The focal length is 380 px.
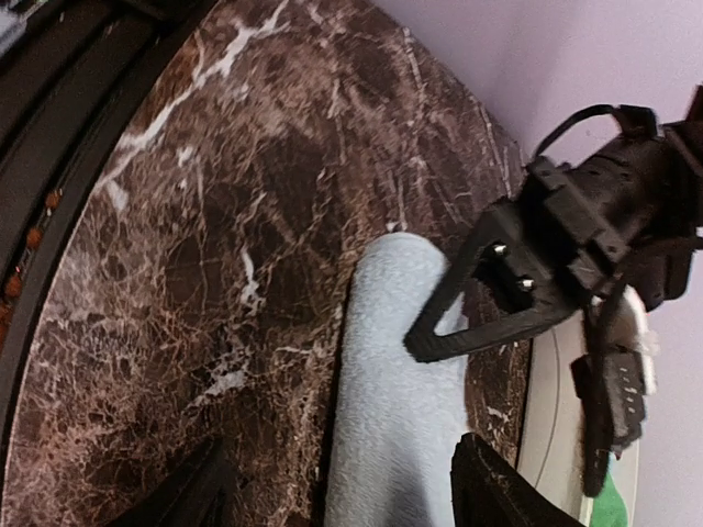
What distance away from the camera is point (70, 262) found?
120 mm

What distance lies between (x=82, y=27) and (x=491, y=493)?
25.5 cm

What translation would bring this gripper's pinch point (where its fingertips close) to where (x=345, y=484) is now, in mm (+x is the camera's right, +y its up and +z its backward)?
(1, -42, -49)

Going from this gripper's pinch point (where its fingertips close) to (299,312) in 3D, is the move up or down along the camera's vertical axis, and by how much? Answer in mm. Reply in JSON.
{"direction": "up", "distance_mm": 28}

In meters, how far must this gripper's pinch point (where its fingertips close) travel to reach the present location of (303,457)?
0.080

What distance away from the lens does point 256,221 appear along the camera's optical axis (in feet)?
0.603

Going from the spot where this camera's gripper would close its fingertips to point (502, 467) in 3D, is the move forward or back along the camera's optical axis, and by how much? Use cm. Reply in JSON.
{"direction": "back", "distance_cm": 2.2}

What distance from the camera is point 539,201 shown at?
0.502 ft

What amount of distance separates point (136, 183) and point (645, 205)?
0.261m

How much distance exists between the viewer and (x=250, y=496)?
13.8 cm

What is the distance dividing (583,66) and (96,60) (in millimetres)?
613

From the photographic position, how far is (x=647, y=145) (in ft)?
0.537

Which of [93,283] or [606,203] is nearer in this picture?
[93,283]

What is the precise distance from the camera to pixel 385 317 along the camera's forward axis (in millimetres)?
182

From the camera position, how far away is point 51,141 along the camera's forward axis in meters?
0.122

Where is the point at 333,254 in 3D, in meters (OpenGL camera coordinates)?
(-0.005, 0.006, -0.211)

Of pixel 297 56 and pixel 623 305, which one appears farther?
pixel 297 56

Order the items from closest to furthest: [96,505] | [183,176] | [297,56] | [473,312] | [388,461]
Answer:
[96,505], [388,461], [183,176], [297,56], [473,312]

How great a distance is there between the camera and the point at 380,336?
17.8 cm

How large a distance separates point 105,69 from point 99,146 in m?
0.047

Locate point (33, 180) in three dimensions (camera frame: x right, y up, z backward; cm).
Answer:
(-12.5, 3.4, -11.5)

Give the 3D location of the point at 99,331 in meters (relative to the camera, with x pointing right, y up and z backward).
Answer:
(-0.092, -0.025, -0.121)

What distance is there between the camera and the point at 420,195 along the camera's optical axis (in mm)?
291

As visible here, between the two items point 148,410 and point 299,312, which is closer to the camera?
point 148,410

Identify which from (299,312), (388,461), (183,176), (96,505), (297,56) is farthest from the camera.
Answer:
(297,56)

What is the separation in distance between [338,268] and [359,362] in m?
0.058

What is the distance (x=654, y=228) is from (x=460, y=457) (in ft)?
0.684
